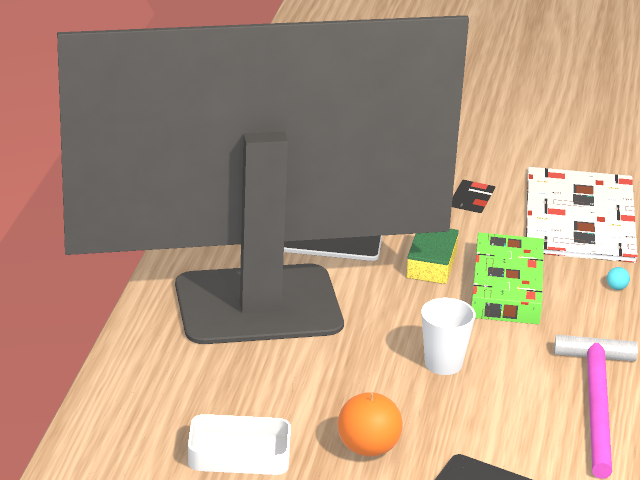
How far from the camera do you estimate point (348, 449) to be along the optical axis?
2.396 meters

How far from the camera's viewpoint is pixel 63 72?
7.889 feet

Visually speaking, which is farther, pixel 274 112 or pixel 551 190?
pixel 551 190

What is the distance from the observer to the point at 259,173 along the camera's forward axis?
250.6cm

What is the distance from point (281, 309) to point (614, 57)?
101.4cm

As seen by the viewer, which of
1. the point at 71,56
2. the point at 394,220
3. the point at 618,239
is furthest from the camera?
the point at 618,239

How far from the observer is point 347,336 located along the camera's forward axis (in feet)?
8.541

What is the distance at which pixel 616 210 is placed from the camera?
9.501ft

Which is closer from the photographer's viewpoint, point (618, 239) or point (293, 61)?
point (293, 61)

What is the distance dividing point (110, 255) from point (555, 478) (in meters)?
2.016

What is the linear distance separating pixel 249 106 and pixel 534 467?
592 mm

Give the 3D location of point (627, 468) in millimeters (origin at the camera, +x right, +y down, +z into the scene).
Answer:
(386, 287, 2387)

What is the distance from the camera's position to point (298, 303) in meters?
2.648

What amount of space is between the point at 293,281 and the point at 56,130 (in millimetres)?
2101

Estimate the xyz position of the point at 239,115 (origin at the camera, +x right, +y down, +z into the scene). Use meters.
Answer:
(-0.105, -0.163, 2.484)

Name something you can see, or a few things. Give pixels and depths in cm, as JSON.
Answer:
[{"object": "ball", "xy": [618, 278], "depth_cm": 270.7}, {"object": "card", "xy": [472, 196], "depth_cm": 293.0}]

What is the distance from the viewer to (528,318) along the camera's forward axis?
2643 mm

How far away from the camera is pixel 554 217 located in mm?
2871
